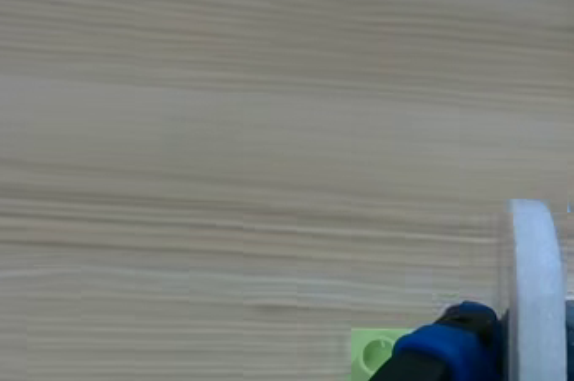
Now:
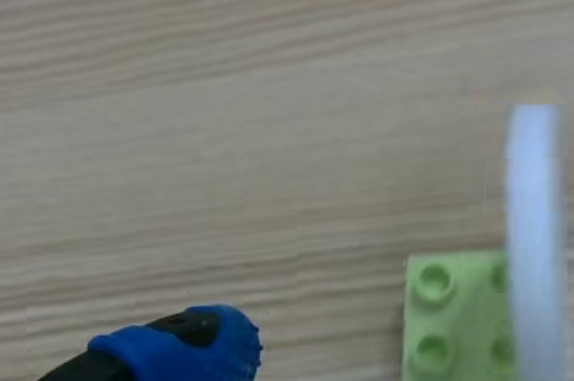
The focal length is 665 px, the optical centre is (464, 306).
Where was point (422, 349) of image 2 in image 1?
moved
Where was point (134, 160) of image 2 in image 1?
[95, 109]
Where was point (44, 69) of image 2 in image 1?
[37, 38]
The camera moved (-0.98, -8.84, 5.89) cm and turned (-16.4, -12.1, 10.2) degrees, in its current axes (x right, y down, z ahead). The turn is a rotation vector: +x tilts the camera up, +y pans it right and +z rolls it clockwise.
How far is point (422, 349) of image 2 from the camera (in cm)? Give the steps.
In image 1: it moved, so can't triangulate
Estimated depth: about 16.0 cm
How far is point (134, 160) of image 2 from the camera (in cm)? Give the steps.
In image 1: (95, 109)
Lens distortion: small
Corrected for the turn = (95, 109) rotated by (16.4, 12.1, -10.2) degrees = (186, -29)
Parallax in y = -29 - 160 = -189 px
Pixels from centre = -29 - 306 = -335 px
Depth = (focal length * move down - pixels from centre * move ahead) / parallax = (665 * (-8.84) - (-335) * 5.89) / (-189) = (-5878.6 - (-1973.15)) / (-189) = -3905.45 / (-189) = 20.7 cm
